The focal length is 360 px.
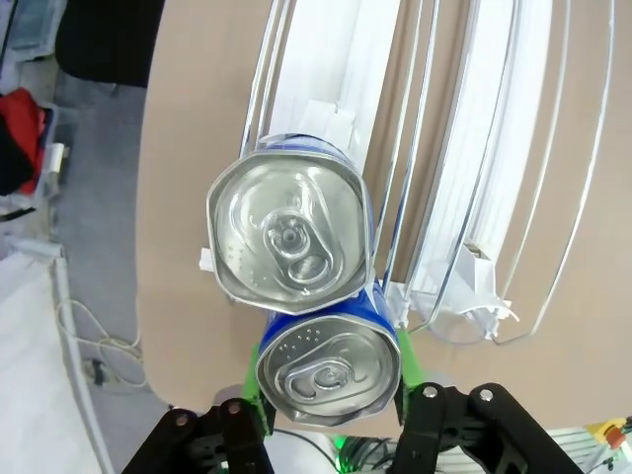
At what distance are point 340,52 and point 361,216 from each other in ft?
0.51

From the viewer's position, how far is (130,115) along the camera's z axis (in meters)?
1.07

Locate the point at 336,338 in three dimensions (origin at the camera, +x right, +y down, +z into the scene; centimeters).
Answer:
(0.4, 2.7, 11.5)

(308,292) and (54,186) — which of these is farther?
(54,186)

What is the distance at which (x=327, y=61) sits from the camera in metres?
0.21

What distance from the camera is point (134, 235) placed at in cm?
122.0

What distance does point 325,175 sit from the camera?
9.7 centimetres

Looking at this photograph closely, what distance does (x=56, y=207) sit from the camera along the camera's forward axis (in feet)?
3.87

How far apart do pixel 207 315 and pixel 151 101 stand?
169mm

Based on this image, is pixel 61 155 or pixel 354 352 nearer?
pixel 354 352

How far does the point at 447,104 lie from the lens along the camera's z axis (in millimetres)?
217

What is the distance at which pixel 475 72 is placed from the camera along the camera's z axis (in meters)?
0.21

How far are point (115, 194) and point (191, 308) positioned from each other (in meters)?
1.15

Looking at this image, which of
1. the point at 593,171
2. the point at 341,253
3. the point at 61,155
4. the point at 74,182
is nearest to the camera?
the point at 341,253

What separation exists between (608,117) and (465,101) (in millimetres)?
146

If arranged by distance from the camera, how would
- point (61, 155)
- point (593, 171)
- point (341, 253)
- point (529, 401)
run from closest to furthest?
1. point (341, 253)
2. point (593, 171)
3. point (529, 401)
4. point (61, 155)

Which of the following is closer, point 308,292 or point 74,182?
point 308,292

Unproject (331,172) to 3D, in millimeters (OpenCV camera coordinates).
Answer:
(2, -23, 97)

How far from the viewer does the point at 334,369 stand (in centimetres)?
11.8

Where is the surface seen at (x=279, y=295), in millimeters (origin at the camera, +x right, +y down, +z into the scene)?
(-14, 13, 110)

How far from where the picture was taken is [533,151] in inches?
9.06

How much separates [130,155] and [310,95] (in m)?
1.17

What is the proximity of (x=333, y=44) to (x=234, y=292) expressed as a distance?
0.584 feet
